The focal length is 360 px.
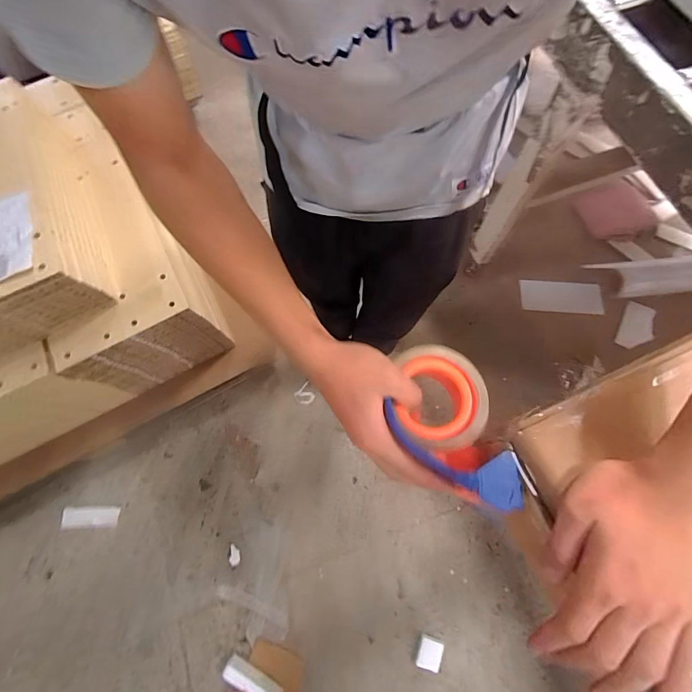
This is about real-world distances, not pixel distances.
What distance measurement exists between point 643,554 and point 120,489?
4.505 feet

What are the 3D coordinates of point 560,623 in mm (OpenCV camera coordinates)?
(154, 199, 261)

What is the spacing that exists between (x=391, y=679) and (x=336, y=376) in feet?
3.76

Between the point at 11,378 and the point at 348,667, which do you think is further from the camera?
the point at 348,667

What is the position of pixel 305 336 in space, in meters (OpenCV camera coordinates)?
(-0.036, -0.008, 0.317)

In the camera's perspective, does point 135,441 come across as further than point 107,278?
Yes

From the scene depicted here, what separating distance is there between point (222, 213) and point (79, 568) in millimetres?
1364

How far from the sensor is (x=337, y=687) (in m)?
1.01

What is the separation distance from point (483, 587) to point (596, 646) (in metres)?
1.01

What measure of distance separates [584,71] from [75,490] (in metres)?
1.72

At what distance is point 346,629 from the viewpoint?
3.445ft

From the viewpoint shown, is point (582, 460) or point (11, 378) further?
point (11, 378)

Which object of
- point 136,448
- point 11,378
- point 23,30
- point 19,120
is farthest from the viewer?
point 136,448

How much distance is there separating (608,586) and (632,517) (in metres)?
0.05

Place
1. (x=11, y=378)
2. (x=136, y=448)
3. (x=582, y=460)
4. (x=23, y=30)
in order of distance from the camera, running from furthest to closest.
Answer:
(x=136, y=448), (x=11, y=378), (x=582, y=460), (x=23, y=30)

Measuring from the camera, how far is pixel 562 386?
1.27 meters

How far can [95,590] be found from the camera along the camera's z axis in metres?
1.12

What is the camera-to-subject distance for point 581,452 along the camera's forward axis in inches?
11.40

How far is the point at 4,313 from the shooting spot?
2.525 feet

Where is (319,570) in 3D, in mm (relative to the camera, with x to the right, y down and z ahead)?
(-78, 677, 1096)

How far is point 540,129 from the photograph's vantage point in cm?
83.7

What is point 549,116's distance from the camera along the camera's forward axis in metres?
0.81

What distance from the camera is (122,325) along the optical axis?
86.4 cm
